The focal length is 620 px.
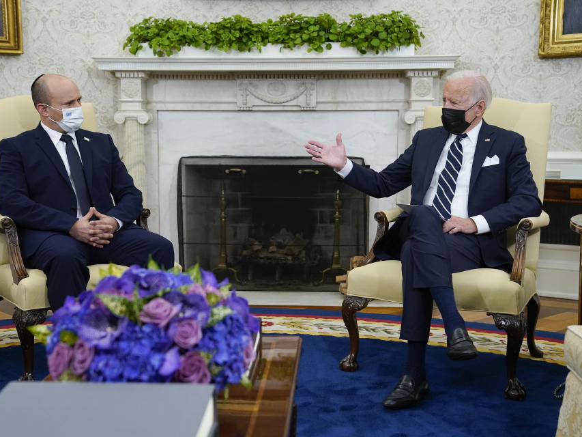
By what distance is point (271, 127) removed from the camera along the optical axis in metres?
4.29

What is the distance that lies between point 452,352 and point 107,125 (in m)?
3.15

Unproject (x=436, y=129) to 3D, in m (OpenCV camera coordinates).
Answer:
(0.66, -0.40, 2.82)

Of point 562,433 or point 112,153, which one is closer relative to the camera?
point 562,433

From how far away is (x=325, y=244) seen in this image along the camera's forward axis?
408 centimetres

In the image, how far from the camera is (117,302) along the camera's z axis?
1127 mm

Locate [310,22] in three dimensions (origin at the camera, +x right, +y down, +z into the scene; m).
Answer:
(0.13, -1.25, 3.95)

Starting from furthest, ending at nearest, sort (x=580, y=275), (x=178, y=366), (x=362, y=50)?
1. (x=362, y=50)
2. (x=580, y=275)
3. (x=178, y=366)

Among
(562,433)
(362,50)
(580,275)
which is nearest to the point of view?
(562,433)

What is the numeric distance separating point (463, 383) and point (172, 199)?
254 cm

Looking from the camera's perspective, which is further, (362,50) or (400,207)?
(362,50)

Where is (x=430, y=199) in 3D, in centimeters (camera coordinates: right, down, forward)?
(61, -8, 270)

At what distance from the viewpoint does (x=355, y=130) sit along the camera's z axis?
4244 millimetres

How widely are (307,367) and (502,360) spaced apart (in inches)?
34.6

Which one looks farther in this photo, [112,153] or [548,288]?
[548,288]

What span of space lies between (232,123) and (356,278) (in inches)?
82.6

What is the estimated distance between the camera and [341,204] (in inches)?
163

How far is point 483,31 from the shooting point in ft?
13.7

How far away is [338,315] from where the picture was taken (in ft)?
11.8

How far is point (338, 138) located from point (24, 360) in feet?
5.06

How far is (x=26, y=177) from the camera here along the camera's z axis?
2.64 meters

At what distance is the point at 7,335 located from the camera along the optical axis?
3.13m

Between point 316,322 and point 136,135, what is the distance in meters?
1.82
